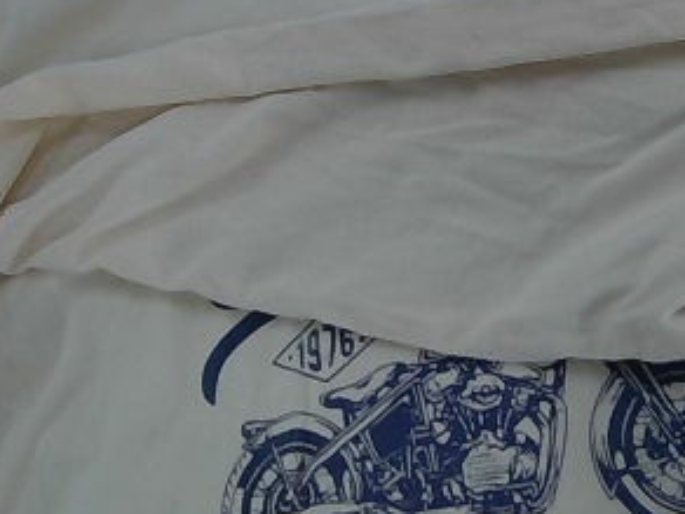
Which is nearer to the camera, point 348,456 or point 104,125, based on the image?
point 348,456

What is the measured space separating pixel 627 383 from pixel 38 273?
0.223 metres

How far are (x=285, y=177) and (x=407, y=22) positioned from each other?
0.222 feet

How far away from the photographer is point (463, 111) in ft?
1.142

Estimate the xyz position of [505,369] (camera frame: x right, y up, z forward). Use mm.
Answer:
(50, -34, 333)

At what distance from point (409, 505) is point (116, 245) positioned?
0.465 ft

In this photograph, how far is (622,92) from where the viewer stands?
32.0 cm

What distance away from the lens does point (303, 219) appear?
14.42 inches

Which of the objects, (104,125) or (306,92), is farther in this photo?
(104,125)

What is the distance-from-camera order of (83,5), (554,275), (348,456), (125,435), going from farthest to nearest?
(83,5), (125,435), (348,456), (554,275)

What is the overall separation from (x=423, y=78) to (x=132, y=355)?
142 millimetres

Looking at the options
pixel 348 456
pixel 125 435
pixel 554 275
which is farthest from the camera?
pixel 125 435

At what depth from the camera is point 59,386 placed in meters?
0.402

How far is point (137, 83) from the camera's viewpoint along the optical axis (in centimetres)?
39.1

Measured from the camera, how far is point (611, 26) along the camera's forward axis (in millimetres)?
315

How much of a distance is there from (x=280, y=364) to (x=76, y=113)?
0.123 meters

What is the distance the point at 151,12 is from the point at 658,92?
19.8 centimetres

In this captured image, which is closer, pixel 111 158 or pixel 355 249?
pixel 355 249

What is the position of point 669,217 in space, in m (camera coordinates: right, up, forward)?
(0.092, 0.011, 0.302)

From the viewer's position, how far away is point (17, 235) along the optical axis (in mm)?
406

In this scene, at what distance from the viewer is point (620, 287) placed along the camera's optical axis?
0.304m

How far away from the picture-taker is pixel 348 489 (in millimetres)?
346

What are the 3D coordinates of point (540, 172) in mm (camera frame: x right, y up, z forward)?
(61, 26, 332)
